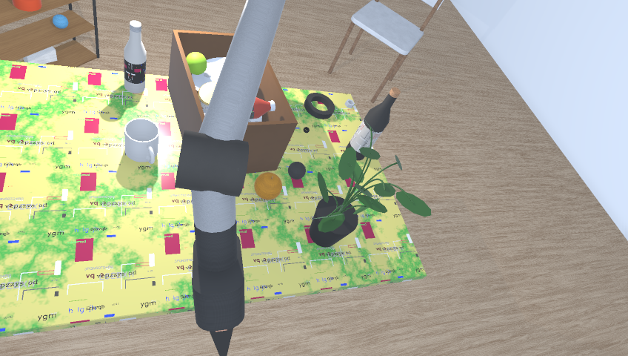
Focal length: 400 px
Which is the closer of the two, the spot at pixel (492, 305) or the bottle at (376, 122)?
bottle at (376, 122)
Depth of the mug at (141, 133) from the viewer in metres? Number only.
1.14
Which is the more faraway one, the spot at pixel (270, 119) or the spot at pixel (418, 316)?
spot at pixel (418, 316)
